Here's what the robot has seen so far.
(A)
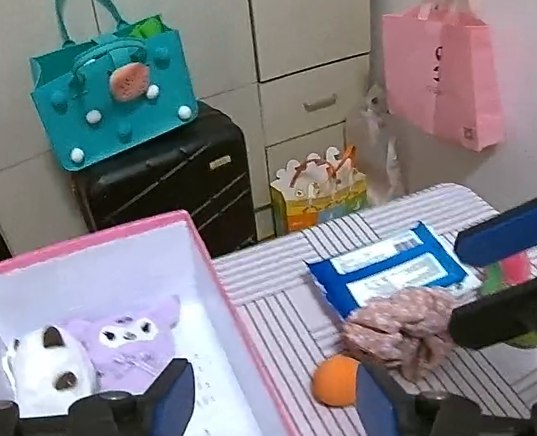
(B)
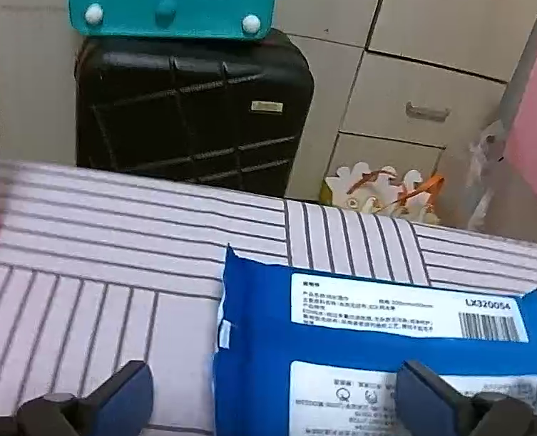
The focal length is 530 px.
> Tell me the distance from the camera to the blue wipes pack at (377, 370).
Approx. 16.4 cm
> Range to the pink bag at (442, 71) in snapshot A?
Approx. 108.7 cm
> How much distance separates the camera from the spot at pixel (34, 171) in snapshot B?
Approx. 25.0 cm
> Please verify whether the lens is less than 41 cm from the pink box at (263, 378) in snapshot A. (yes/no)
Yes
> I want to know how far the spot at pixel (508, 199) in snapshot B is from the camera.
Approx. 102.8 cm
